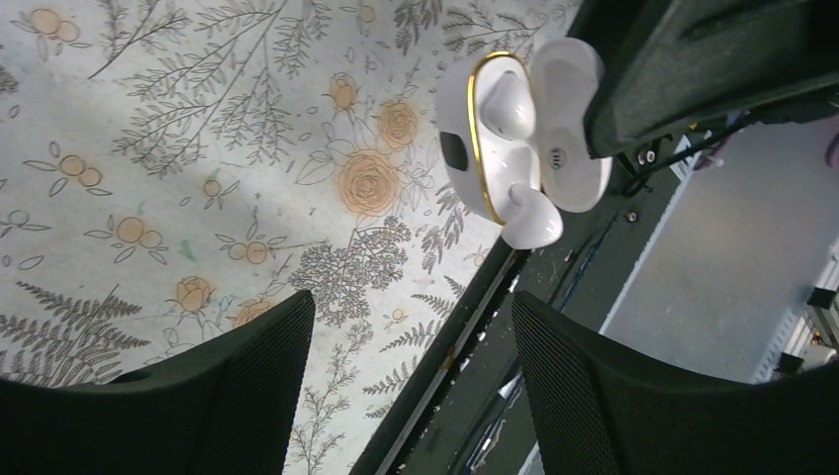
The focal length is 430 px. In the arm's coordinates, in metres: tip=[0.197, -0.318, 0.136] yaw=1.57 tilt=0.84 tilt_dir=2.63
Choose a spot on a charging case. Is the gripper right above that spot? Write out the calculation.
Charging case: at (494, 163)
Going straight down, the gripper lands at: (319, 243)
Offset right in the picture ≈ 0.015 m
Offset up in the picture ≈ 0.046 m
Picture right, in the arm's axes = (cos(yaw), sin(yaw)) = (cos(1.57), sin(1.57)) = (0.001, 1.000)
Picture up, in the arm's axes = (-sin(yaw), cos(yaw)) = (-1.000, 0.001)
Move = offset right × picture right + offset up × picture up = 0.015 × (0.001, 1.000) + 0.046 × (-1.000, 0.001) = (-0.046, 0.015) m
New position = tip + move = (0.197, -0.318) + (-0.046, 0.015) = (0.151, -0.303) m
Length of the move = √((-0.046)² + 0.015²) = 0.048 m
Lined up (within 0.02 m)? 0.048 ≥ 0.02, so no
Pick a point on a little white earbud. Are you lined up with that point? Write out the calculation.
Little white earbud: at (508, 109)
Going straight down, the gripper lands at: (319, 243)
Offset right in the picture ≈ 0.012 m
Offset up in the picture ≈ 0.060 m
Picture right, in the arm's axes = (cos(yaw), sin(yaw)) = (cos(1.57), sin(1.57)) = (0.001, 1.000)
Picture up, in the arm's axes = (-sin(yaw), cos(yaw)) = (-1.000, 0.001)
Move = offset right × picture right + offset up × picture up = 0.012 × (0.001, 1.000) + 0.060 × (-1.000, 0.001) = (-0.060, 0.012) m
New position = tip + move = (0.197, -0.318) + (-0.060, 0.012) = (0.137, -0.306) m
Length of the move = √((-0.060)² + 0.012²) = 0.061 m
Lined up (within 0.02 m)? 0.061 ≥ 0.02, so no
